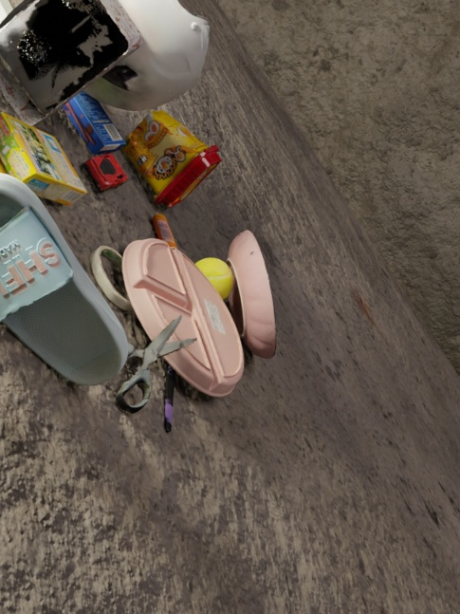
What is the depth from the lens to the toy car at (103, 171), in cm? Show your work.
Opposite edges: (96, 154), (115, 187)
Real span across the view ≈ 5.3 cm
Apparent span = √((115 - 96)² + (187 - 154)²) = 38 px
Focal length ≈ 870 px
Depth = focal length × real span / apparent span = 870 × 5.3 / 38 = 121.3 cm
